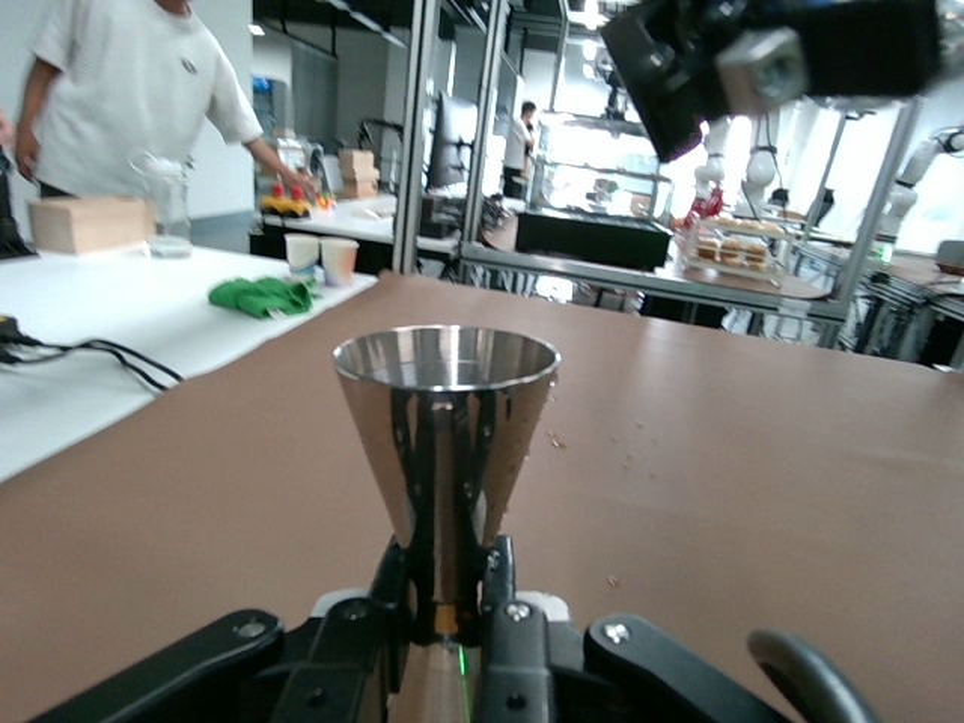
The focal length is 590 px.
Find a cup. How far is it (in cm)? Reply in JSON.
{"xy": [339, 252], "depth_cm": 116.1}
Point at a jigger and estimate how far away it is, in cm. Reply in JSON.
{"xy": [446, 399], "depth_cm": 10.5}
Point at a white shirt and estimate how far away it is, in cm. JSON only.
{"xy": [145, 68], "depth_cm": 154.2}
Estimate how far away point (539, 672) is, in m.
0.093
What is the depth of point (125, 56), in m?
1.500
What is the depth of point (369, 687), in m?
0.095
